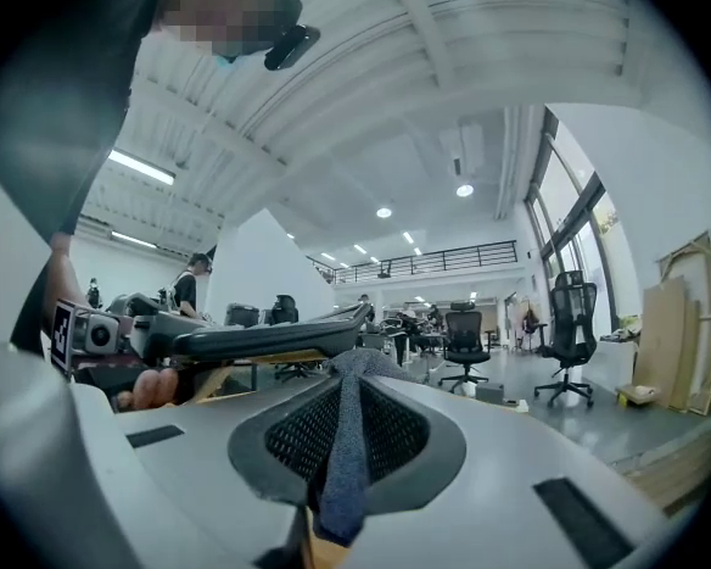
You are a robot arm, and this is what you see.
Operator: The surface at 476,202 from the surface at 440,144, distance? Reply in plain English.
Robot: That's roughly 2.84 m.
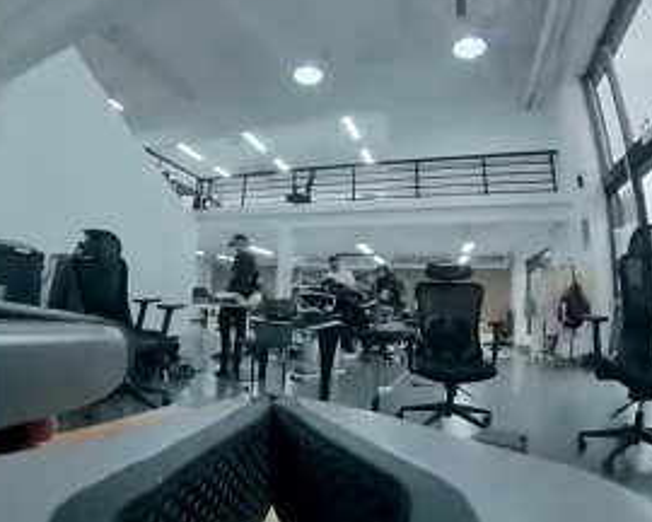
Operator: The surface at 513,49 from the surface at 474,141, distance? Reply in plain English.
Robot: That's roughly 1.82 m.
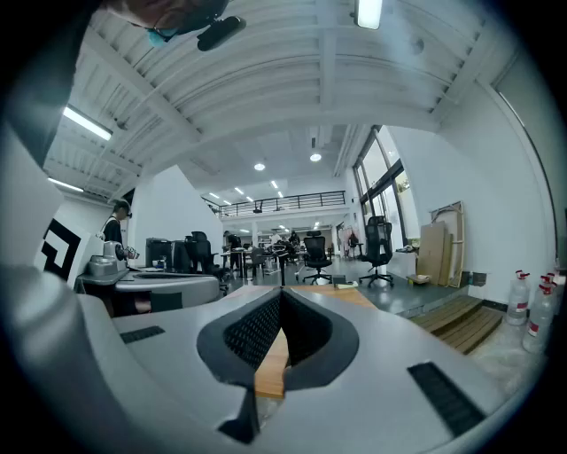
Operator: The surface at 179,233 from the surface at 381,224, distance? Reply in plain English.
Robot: That's roughly 4.96 m.
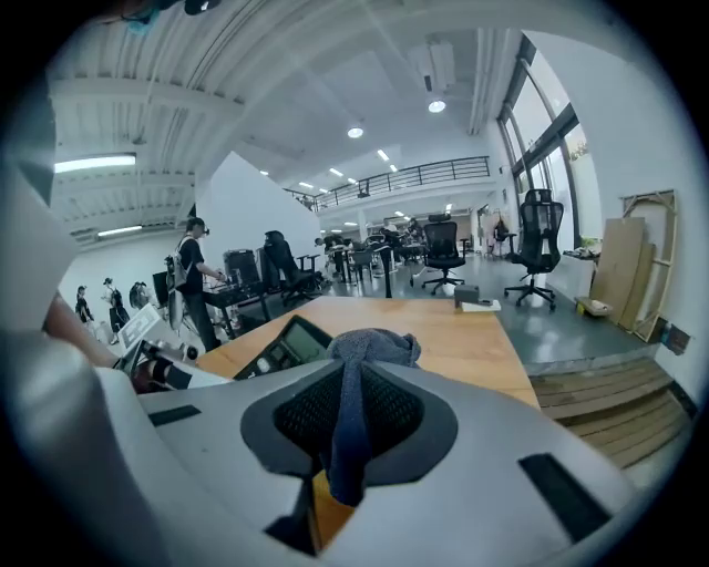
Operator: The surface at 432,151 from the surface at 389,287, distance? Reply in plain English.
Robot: That's roughly 6.37 m.
